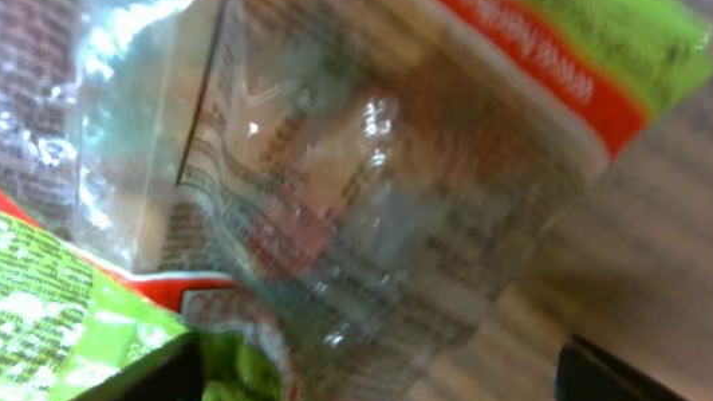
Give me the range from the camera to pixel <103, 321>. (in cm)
Roughly 12.8 centimeters

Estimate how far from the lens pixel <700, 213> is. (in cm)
Roughly 8.5 centimeters

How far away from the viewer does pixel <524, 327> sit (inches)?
Roughly 4.1 inches

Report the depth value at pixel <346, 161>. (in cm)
Roughly 10.1 centimeters

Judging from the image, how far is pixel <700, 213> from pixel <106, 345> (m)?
Roughly 0.154 meters

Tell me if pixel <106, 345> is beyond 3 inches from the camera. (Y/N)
Y

